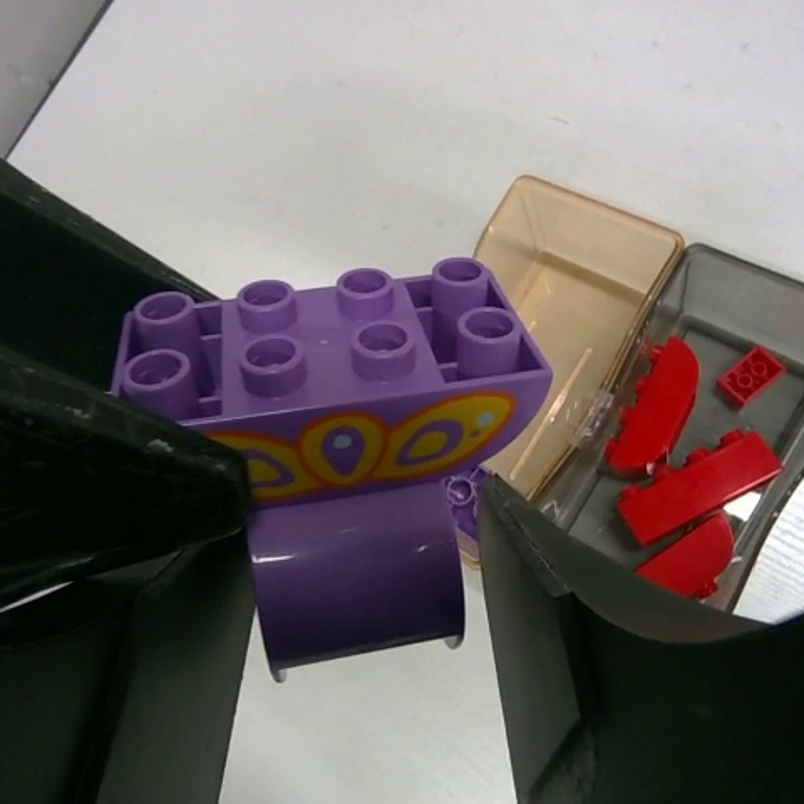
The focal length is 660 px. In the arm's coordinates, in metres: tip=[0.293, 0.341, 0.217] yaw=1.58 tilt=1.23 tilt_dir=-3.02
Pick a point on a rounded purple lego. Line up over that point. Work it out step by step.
Rounded purple lego: at (365, 288)
Spot straight below the gripper: (370, 492)
Gap right in the picture ≈ 0.017 m
Gap up in the picture ≈ 0.024 m
Picture right, in the arm's axes = (cos(yaw), sin(yaw)) = (cos(1.58), sin(1.58)) = (-0.009, 1.000)
Picture up, in the arm's axes = (-sin(yaw), cos(yaw)) = (-1.000, -0.009)
Move = gap right × picture right + gap up × picture up = 0.017 × (-0.009, 1.000) + 0.024 × (-1.000, -0.009) = (-0.024, 0.017) m
New position = tip + move = (0.293, 0.341) + (-0.024, 0.017) = (0.269, 0.358) m
Length of the move = √((-0.024)² + 0.017²) = 0.029 m
Already lined up (within 0.02 m)? 0.029 ≥ 0.02, so no
